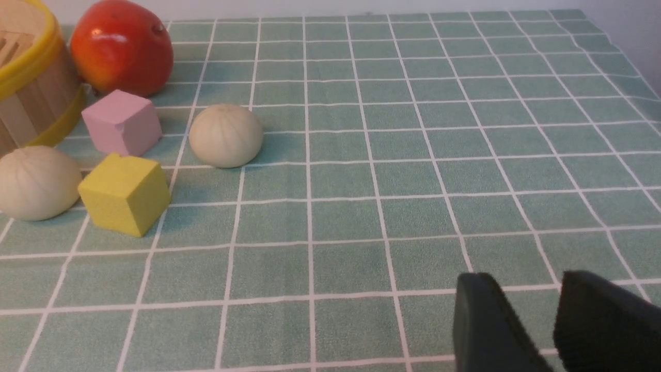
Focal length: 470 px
Of the two, the surface at (325, 114) and the surface at (444, 290), which one is farther back? The surface at (325, 114).
Can you measure the surface at (444, 290) to the surface at (577, 63)? Report lengths in inches. About 13.4 inches.
Could you work out the distance between the surface at (67, 37) and the surface at (325, 114)? Report lengths in inches. About 12.4 inches.
What is the depth value of the surface at (67, 37)? Report lengths in inches. About 19.9 inches.
Is it the surface at (354, 76) or the surface at (16, 323) that's farther from the camera? The surface at (354, 76).
Quick one: depth of the surface at (454, 261)? Report lengths in inches. About 11.3 inches.
I need to know: is the surface at (577, 63) over 10 inches from the camera? Yes.
